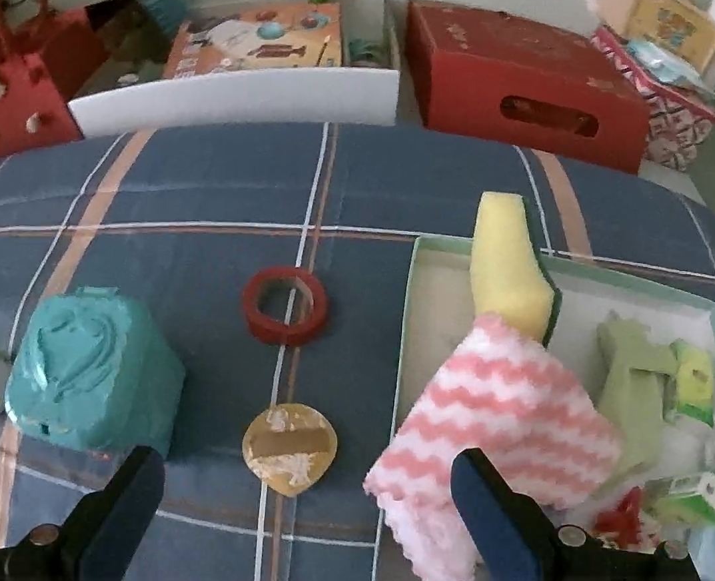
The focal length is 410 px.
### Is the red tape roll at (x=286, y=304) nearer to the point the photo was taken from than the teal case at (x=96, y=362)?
no

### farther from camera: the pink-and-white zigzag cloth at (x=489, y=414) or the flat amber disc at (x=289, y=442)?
The flat amber disc.

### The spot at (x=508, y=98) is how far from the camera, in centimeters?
45.2 centimeters.

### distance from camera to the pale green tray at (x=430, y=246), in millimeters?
The camera is 278 millimeters from the pale green tray at (x=430, y=246).

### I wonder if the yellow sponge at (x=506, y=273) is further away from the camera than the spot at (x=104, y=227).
no

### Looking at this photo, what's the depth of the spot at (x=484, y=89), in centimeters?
It's 44.4 centimeters away.

